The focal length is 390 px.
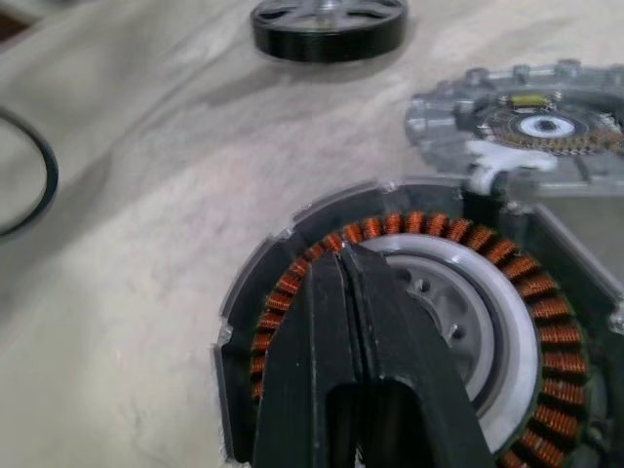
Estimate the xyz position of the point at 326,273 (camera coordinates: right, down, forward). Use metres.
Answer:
(0.004, 0.008, 0.084)

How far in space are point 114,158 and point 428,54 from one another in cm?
18.4

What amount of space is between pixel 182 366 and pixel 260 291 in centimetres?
4.3

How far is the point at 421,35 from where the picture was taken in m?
0.206

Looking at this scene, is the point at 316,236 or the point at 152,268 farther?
the point at 152,268

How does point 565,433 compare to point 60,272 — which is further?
point 60,272

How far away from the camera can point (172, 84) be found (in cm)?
26.3

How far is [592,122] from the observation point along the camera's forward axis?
12.3 cm

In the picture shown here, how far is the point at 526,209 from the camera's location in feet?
0.313

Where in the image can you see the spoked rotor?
(328, 27)

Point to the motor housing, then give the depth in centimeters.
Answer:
[472, 310], 8.8 centimeters

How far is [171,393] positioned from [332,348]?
0.084 metres

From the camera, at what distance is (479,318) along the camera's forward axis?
0.086 meters

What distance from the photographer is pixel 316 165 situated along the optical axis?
167 millimetres

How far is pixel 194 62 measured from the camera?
27.3 centimetres

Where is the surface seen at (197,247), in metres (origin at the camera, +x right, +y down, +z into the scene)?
(-0.046, 0.005, 0.159)

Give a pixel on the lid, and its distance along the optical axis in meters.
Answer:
[526, 132], 0.125 meters

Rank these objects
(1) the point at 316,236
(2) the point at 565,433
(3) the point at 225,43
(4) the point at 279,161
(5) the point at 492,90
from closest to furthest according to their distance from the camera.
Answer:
1. (2) the point at 565,433
2. (1) the point at 316,236
3. (5) the point at 492,90
4. (4) the point at 279,161
5. (3) the point at 225,43

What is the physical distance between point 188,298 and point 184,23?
280mm

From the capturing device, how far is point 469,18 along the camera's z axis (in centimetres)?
20.1
